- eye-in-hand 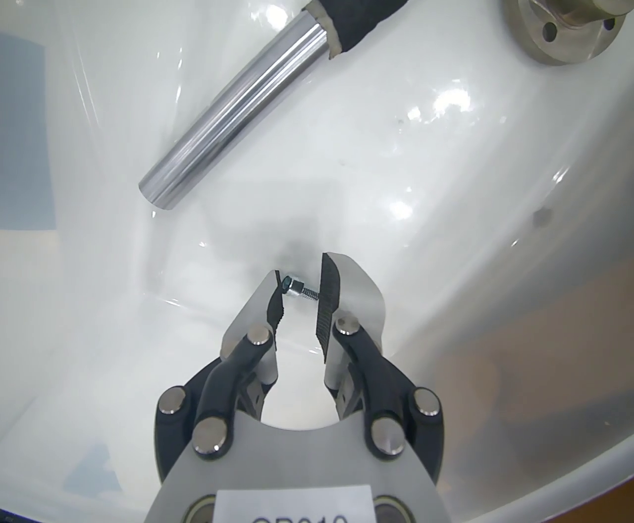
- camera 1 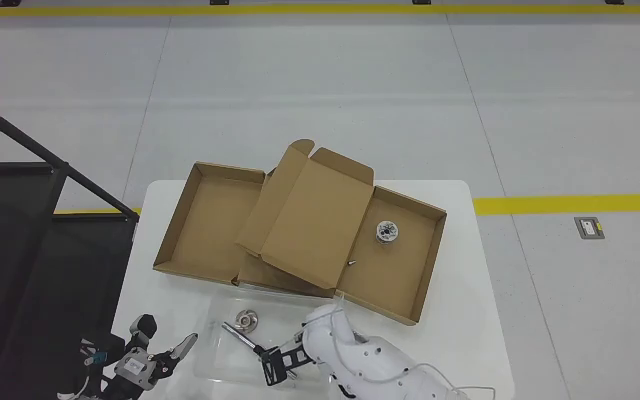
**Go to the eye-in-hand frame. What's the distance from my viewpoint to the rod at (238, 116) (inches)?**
3.7 inches

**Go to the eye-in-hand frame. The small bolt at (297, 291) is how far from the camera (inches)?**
5.6 inches

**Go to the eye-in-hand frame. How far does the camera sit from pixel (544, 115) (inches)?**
3.9 inches

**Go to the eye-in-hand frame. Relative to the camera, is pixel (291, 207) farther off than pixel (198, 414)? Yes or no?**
Yes

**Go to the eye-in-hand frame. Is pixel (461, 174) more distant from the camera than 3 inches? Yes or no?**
Yes

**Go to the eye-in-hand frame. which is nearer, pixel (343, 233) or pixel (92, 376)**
Pixel (343, 233)

